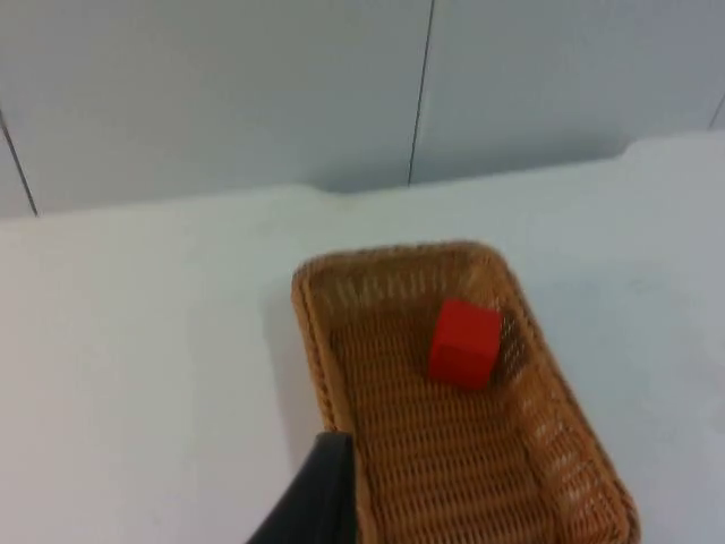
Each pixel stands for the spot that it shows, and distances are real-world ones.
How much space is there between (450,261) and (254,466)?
251 mm

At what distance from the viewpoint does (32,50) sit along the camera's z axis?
584mm

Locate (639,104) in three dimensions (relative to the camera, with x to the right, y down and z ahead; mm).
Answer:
(328, -217, 845)

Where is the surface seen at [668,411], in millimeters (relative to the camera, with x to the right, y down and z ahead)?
(254, 107, 589)

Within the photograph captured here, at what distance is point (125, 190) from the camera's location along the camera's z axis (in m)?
0.726

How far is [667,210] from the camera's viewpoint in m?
0.786

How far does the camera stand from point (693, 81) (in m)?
0.840

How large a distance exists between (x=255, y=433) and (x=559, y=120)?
527mm

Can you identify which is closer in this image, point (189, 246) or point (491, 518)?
point (491, 518)

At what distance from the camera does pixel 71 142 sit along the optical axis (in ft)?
2.184

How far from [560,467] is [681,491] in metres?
0.110

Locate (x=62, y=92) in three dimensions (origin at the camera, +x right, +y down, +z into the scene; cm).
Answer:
(-27.0, -17.0, 62.2)

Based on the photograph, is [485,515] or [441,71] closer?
[485,515]

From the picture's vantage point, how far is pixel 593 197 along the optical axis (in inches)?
31.20

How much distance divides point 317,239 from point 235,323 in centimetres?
13.7

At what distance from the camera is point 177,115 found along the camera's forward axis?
2.223ft

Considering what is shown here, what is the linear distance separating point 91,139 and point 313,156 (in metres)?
0.227

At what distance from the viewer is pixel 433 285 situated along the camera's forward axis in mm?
640

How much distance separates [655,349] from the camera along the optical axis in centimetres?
63.8

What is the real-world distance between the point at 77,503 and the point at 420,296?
12.78 inches

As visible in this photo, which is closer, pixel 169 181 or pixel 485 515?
pixel 485 515
